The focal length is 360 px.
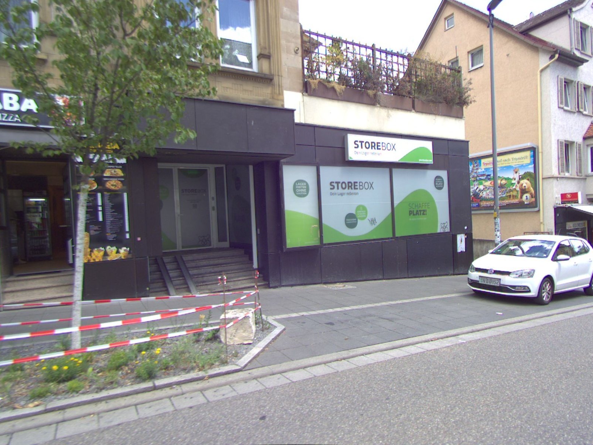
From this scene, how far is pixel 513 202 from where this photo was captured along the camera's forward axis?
704 inches

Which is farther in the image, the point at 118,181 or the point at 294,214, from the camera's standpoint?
the point at 294,214

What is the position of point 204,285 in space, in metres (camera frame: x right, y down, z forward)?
(-2.20, 1.45, 8.70)

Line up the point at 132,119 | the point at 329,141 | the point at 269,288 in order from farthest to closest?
1. the point at 329,141
2. the point at 269,288
3. the point at 132,119

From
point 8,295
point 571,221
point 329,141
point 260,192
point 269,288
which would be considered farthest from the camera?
point 571,221

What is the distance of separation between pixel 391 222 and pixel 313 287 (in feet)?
12.6

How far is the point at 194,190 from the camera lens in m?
11.3

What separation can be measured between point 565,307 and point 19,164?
14245 millimetres

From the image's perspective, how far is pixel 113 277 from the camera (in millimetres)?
7331

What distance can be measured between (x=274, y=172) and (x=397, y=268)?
16.4 ft

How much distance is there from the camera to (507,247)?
32.7 ft

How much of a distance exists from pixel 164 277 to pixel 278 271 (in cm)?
273

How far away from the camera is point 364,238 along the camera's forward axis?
1067 cm

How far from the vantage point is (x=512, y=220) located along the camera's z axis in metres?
18.0

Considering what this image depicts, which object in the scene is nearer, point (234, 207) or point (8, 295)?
point (8, 295)

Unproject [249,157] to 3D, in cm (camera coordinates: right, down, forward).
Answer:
(-120, -160, 931)

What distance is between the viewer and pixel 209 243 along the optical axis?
37.9 ft

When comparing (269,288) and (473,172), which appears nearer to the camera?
(269,288)

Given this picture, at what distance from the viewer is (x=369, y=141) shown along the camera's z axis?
421 inches

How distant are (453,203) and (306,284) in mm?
6785

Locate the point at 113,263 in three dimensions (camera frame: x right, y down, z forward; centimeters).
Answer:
(-367, 79, 735)

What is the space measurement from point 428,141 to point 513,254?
4.87 metres

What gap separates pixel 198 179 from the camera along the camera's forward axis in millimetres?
11400
